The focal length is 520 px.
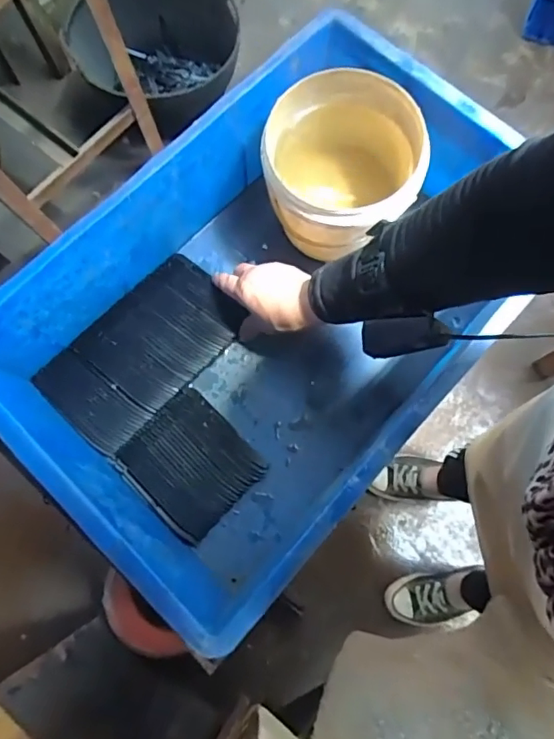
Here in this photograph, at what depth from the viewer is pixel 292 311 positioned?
1.663 ft

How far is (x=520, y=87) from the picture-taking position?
4.715ft

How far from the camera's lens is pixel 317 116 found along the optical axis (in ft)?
1.80

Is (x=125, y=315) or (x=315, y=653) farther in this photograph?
(x=315, y=653)

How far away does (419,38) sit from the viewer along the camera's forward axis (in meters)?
1.50

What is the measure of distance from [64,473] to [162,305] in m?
0.23

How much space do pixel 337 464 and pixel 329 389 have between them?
0.271ft

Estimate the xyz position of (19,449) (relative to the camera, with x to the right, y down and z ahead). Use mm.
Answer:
(-209, 64, 435)

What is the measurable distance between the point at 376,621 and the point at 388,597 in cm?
6.0

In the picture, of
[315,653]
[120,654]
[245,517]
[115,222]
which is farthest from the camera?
[315,653]

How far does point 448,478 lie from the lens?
1.08 m

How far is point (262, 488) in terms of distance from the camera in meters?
0.56

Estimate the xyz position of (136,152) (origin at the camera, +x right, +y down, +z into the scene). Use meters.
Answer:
(-0.376, -0.585, 1.387)

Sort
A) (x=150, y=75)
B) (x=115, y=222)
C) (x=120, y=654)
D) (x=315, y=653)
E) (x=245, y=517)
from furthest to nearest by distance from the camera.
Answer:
(x=150, y=75) → (x=315, y=653) → (x=120, y=654) → (x=245, y=517) → (x=115, y=222)

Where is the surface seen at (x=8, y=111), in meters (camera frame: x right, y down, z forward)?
(-0.573, -0.552, 1.110)

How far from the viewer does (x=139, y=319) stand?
1.949 feet

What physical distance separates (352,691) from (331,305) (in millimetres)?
369

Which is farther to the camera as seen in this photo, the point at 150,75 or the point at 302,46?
the point at 150,75

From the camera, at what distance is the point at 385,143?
559mm

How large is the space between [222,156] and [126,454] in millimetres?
330

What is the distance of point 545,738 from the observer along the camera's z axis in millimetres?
485

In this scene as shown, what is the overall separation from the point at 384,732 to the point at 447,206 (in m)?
0.45

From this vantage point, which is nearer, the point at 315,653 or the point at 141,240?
the point at 141,240
